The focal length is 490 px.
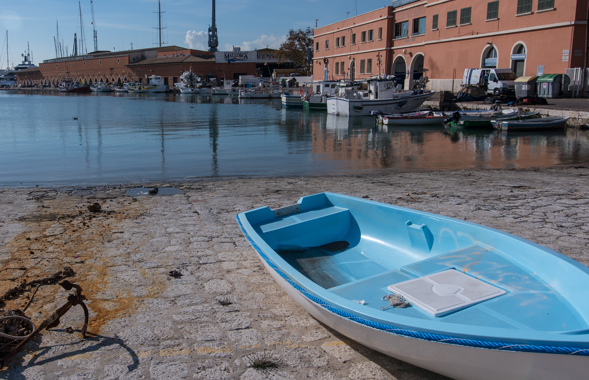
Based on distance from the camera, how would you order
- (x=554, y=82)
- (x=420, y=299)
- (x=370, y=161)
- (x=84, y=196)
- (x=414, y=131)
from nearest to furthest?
(x=420, y=299), (x=84, y=196), (x=370, y=161), (x=414, y=131), (x=554, y=82)

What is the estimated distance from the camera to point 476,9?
1366 inches

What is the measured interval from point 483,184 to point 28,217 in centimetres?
762

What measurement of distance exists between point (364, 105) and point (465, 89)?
6.91 meters

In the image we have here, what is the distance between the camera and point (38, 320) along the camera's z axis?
3.38 m

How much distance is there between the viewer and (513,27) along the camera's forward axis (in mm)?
31887

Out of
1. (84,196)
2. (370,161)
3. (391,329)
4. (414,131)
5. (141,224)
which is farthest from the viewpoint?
(414,131)

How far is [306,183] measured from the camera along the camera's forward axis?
9509 mm

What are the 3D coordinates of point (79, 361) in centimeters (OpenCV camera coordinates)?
(-136, 109, 294)

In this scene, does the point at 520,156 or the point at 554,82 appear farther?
the point at 554,82

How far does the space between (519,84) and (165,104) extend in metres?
30.8

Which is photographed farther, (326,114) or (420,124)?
(326,114)

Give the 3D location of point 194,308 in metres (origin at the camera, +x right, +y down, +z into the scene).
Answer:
(-0.79, 0.92, 3.78)

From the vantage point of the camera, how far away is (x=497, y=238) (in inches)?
155

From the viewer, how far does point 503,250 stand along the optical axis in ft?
12.6

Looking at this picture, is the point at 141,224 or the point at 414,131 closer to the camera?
the point at 141,224

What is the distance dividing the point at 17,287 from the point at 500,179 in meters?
8.92

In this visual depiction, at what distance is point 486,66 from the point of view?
34438 millimetres

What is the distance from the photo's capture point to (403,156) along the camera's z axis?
1640 cm

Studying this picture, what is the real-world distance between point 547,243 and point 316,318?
11.0 ft

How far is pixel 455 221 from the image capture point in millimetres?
4275

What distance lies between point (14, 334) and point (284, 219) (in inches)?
100

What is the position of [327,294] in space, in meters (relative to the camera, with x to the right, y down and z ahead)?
(0.17, 0.60, 2.97)
